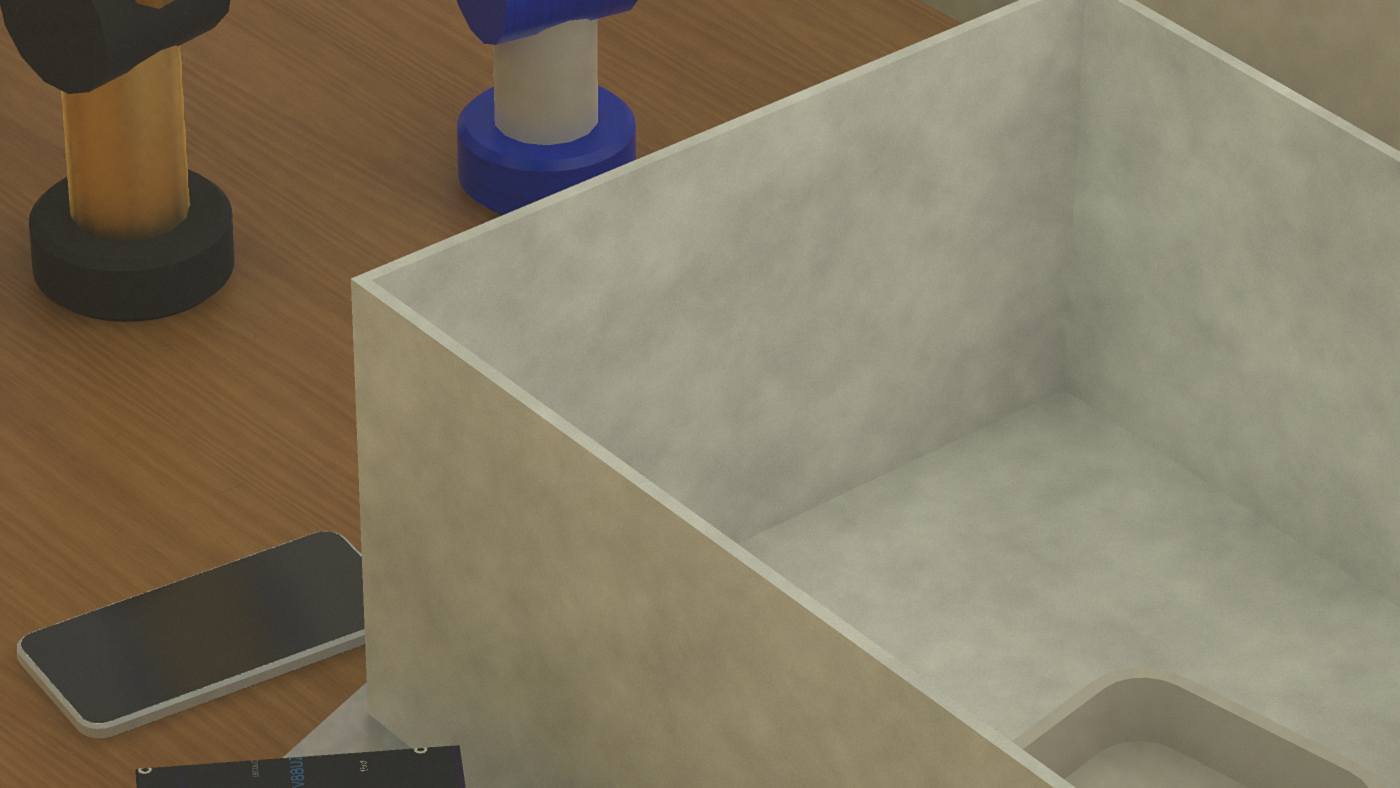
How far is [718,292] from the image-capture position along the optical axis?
7.361ft

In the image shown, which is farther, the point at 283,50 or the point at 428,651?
the point at 283,50

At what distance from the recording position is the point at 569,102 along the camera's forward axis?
2539 millimetres

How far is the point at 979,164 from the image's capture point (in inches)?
91.24

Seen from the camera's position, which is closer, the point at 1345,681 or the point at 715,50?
the point at 1345,681

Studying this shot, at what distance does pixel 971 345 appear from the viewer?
7.779 feet

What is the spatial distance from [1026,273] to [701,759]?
428 mm

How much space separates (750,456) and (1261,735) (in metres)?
0.281

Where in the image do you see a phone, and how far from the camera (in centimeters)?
(201, 636), 226.2 centimeters

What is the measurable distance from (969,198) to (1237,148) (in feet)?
0.422

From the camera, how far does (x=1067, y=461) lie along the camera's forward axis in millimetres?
2381

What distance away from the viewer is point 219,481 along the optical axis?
2.373 meters

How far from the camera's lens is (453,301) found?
2.141 m

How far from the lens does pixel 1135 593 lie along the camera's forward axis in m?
2.298

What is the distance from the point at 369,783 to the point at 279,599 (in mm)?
219

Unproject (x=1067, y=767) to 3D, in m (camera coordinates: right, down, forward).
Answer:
(0.153, 0.155, 2.177)

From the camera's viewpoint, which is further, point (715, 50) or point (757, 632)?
point (715, 50)

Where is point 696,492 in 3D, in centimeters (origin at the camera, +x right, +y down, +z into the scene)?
(-0.2, 4.3, 229.4)
